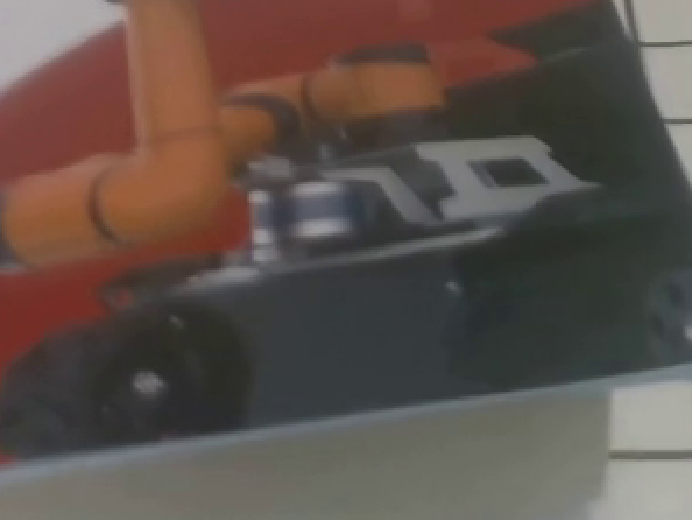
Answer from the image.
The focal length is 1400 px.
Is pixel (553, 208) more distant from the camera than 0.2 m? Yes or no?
Yes.

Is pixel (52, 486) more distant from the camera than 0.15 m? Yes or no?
Yes.

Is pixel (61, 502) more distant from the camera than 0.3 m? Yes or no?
No.

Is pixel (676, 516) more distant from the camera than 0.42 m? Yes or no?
No.

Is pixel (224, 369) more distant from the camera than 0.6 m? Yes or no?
No.

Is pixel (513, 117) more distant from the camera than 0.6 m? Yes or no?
No.

